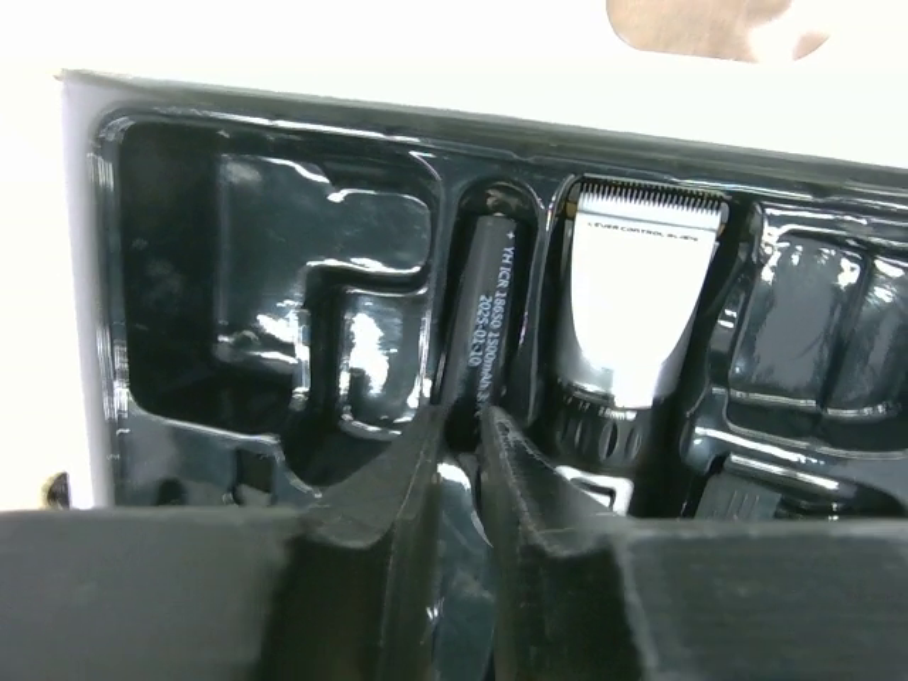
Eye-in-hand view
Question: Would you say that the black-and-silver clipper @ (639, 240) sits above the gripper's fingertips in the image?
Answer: Yes.

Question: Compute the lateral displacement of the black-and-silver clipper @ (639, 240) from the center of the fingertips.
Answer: Probably 4.9 cm to the right.

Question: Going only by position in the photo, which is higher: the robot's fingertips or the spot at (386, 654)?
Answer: The robot's fingertips are higher in the photo.

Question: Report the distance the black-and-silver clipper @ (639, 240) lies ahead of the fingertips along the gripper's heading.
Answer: Close to 4.0 cm.

